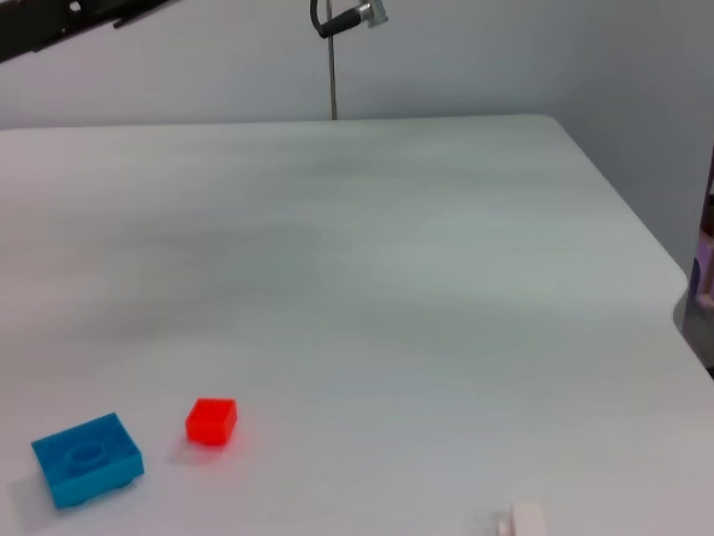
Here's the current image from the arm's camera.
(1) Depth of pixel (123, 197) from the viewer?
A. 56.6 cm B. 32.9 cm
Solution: A.
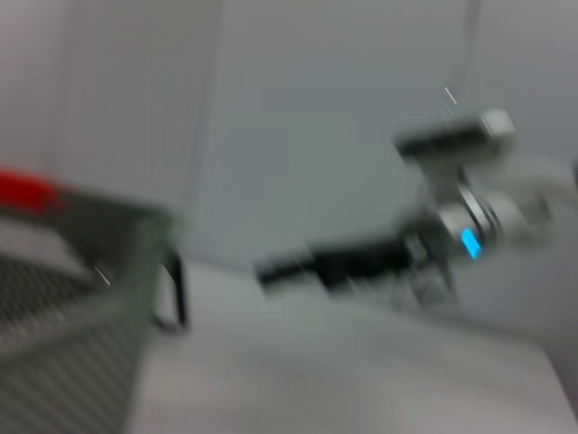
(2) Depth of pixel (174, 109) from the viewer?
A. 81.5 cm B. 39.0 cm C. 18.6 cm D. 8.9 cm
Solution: A.
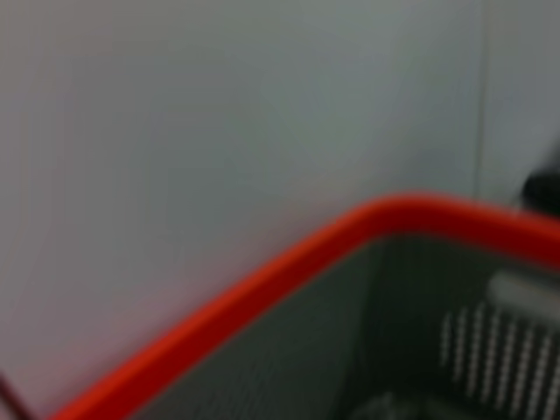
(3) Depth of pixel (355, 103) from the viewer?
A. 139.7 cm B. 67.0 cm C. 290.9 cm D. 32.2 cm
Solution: D.
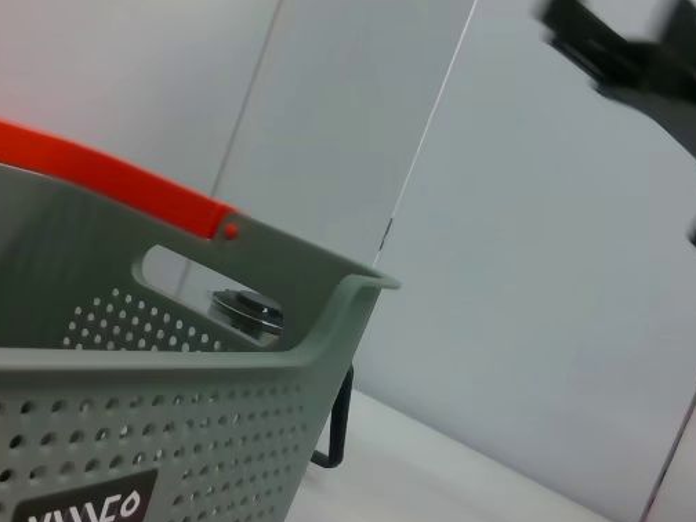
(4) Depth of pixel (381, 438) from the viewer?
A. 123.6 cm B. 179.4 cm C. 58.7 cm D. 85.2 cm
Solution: D.
